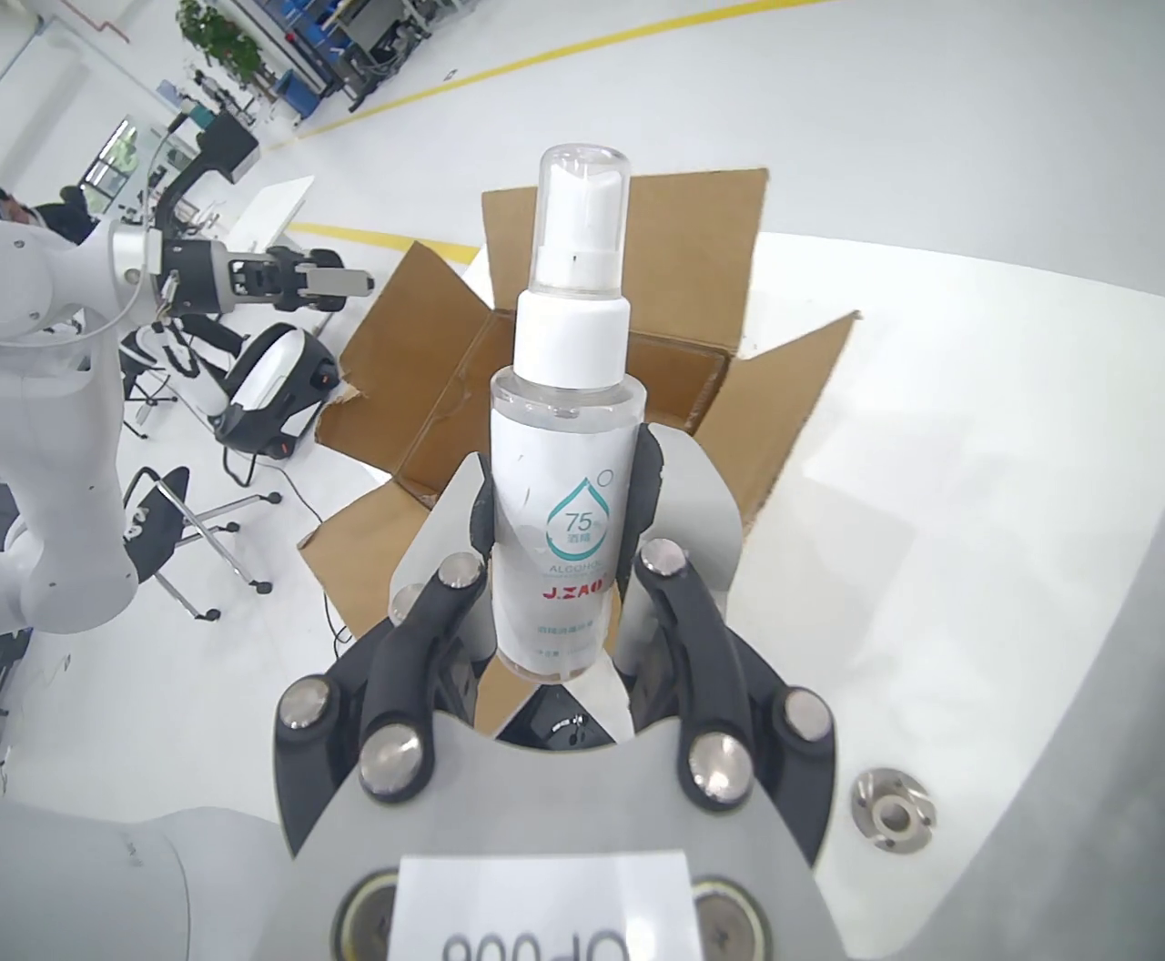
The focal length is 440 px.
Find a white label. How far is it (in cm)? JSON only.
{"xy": [612, 905], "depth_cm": 4.5}
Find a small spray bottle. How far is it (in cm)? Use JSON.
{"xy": [568, 409], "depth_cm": 9.5}
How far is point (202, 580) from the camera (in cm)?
225.0
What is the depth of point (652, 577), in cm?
8.3
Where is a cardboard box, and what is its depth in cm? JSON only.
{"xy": [422, 359], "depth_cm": 48.4}
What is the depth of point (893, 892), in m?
0.279
